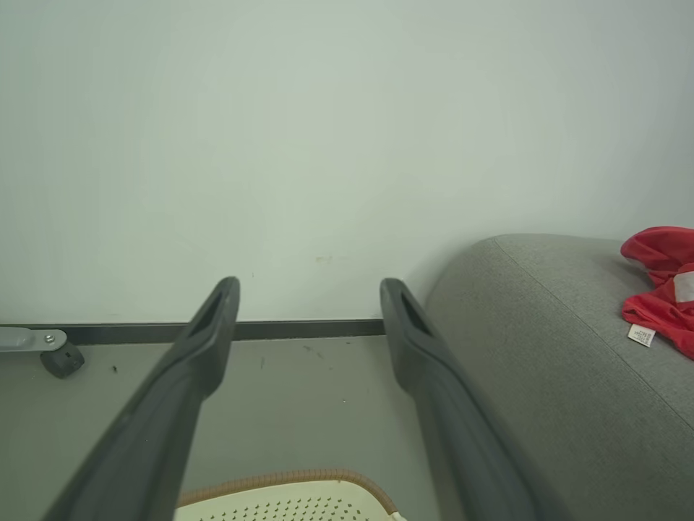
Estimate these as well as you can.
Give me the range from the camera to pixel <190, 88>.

40.6 centimetres

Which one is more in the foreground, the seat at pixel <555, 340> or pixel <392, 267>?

The seat at pixel <555, 340>

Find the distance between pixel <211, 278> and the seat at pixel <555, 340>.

53.0 centimetres

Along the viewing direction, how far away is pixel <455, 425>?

7.7 centimetres

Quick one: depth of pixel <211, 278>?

58.9 centimetres

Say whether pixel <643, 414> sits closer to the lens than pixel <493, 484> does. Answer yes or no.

No

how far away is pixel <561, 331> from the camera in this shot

50.7 centimetres

